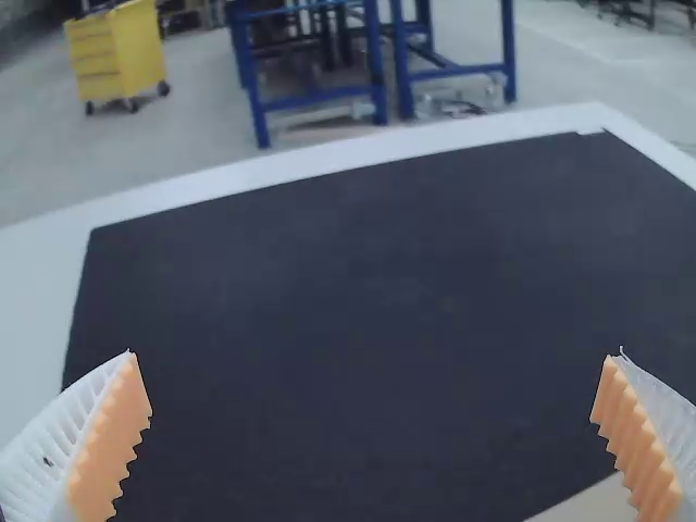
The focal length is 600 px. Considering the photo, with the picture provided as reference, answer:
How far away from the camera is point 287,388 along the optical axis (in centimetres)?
59.5

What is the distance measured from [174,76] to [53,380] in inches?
193.33

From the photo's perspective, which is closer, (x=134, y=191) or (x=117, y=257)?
(x=117, y=257)

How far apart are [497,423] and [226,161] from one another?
2875 millimetres

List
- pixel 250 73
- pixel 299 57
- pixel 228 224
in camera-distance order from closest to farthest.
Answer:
pixel 228 224 → pixel 250 73 → pixel 299 57

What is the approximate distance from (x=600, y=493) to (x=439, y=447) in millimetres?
178

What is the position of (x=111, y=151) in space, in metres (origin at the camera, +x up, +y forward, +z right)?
(0.790, 3.531, -1.736)

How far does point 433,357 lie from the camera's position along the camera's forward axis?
617mm

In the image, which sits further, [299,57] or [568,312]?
[299,57]

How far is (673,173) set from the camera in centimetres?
92.9

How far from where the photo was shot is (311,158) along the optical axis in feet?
3.51

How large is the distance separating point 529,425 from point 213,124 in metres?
3.53

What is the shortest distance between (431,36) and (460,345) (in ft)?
13.23

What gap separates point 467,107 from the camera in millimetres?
3199

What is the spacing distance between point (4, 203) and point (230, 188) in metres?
2.99

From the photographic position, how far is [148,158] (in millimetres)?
3333

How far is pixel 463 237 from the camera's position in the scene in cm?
80.1

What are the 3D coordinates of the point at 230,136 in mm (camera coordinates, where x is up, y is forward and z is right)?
(819, 3468, -879)

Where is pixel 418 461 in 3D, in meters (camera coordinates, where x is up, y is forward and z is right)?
(-0.167, 0.506, 0.038)

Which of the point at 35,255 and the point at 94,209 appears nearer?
the point at 35,255

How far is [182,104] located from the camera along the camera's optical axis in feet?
13.61

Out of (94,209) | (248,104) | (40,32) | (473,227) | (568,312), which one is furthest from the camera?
(40,32)

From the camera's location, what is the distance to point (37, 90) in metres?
5.71
